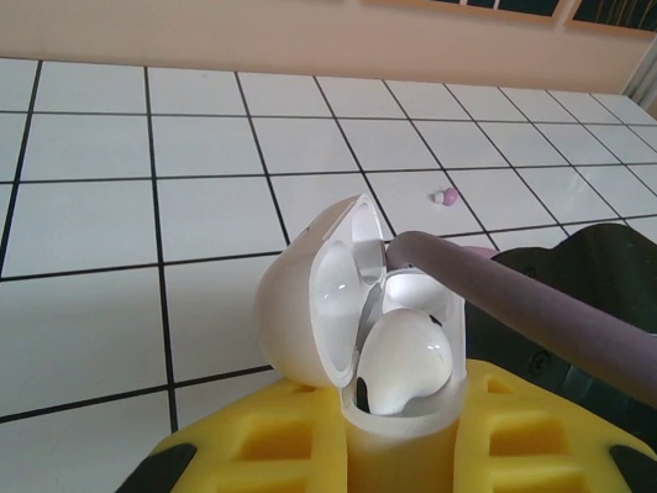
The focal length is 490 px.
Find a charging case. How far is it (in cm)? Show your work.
Position in the image: (325, 292)
Endpoints: (289, 247), (450, 423)
Span in the image = sqrt((450 - 289)^2 + (423 - 247)^2) = 239 px
Actual span: about 3.7 cm
Distance = focal length * actual span / span in the image = 490 * 3.7 / 239 = 7.6 cm
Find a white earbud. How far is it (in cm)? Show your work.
Position in the image: (406, 353)
Endpoints: (405, 309), (405, 407)
Span in the image = 407 - 309 = 98 px
Actual span: about 1.5 cm
Distance = focal length * actual span / span in the image = 490 * 1.5 / 98 = 7.5 cm
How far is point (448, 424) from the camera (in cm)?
7.2
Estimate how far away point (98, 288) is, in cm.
33.5
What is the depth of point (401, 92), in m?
0.670
